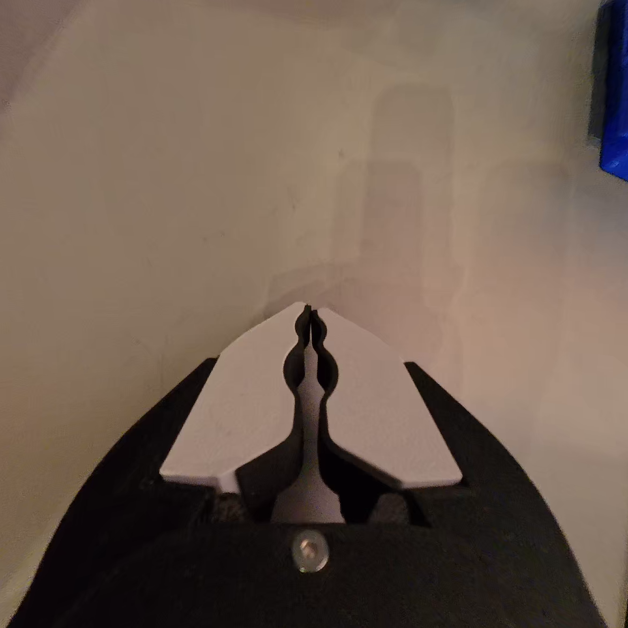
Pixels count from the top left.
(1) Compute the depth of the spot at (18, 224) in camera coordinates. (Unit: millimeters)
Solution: 142 millimeters.
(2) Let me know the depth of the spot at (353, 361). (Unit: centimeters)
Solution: 9.6 centimeters.
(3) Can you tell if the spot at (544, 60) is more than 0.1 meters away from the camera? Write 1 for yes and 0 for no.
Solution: 1
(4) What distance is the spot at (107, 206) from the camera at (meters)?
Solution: 0.153 meters.
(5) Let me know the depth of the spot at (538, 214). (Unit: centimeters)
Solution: 20.7 centimeters.
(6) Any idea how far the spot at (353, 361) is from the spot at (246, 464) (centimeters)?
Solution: 4.4 centimeters.
